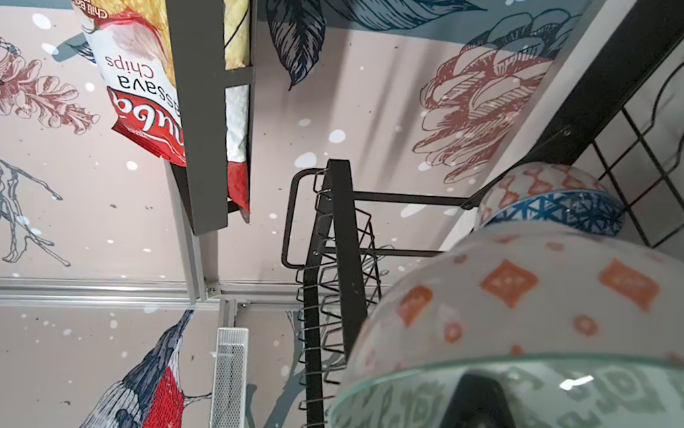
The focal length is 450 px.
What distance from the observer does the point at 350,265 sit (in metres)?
0.325

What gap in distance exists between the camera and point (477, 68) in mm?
538

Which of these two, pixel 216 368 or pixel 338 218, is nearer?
pixel 338 218

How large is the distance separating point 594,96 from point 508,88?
0.668ft

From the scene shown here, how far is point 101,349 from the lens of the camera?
2.586 feet

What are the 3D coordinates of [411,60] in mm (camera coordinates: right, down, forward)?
(78, -166, 525)

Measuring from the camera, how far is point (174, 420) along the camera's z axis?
75.9 cm

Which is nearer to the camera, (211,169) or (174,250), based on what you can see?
(211,169)

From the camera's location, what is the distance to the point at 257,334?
87.2cm

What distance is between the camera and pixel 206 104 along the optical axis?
0.331 m

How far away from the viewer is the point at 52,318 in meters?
0.797

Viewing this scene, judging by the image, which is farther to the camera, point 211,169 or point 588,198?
point 211,169

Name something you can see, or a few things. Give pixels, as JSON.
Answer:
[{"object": "grey-green patterned bowl", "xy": [603, 426]}]

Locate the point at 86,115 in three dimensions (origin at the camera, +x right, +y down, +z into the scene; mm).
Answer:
(-325, -117, 541)

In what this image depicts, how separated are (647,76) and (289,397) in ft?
2.314

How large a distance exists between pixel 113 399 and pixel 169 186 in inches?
15.96

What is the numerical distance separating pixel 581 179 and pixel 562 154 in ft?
0.166

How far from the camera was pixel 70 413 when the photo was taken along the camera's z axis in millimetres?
727
